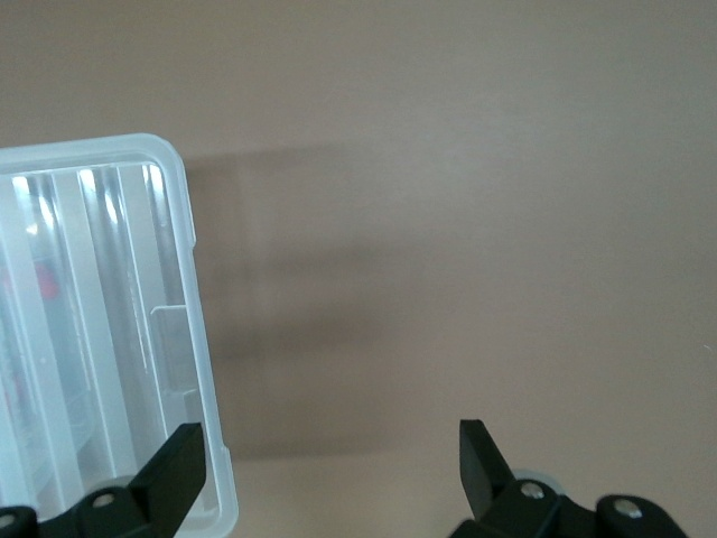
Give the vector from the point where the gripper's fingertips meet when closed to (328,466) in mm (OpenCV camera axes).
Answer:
(-35, 217, 445)

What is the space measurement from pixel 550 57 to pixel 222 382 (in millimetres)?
586

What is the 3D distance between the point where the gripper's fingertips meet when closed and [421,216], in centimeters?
41.0

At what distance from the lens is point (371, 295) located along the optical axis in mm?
564

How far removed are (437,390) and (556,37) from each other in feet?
1.502

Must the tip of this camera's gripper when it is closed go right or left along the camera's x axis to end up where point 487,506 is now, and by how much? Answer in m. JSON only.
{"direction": "right", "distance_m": 0.044}

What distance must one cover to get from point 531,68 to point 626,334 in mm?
354

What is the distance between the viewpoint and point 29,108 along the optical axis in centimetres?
54.7

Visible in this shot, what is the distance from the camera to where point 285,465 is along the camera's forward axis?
0.612 meters

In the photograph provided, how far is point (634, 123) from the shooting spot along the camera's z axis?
51.2cm

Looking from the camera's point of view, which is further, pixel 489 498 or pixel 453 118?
pixel 453 118

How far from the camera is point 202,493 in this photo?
1.531 feet

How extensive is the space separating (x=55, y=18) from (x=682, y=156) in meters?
0.780

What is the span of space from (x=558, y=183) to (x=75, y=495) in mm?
693

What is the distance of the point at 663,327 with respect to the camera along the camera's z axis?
55.1cm

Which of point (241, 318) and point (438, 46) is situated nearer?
point (438, 46)

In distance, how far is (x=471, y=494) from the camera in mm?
135

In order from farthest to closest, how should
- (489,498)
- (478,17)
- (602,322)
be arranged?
(602,322) → (478,17) → (489,498)

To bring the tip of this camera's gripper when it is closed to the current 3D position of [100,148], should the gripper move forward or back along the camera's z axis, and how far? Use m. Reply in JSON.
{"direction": "forward", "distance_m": 0.202}

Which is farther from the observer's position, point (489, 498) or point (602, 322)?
point (602, 322)

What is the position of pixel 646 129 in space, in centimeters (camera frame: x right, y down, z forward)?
(34.1, -16.9, 51.2)

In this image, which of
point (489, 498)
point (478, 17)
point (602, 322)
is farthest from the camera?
point (602, 322)

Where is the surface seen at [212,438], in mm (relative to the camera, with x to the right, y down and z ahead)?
(-142, 161, 412)

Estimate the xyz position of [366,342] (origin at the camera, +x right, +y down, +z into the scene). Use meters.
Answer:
(0.007, 0.095, 0.575)

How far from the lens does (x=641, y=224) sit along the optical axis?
531 millimetres

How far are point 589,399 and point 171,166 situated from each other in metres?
0.570

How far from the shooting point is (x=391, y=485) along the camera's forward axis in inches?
23.95
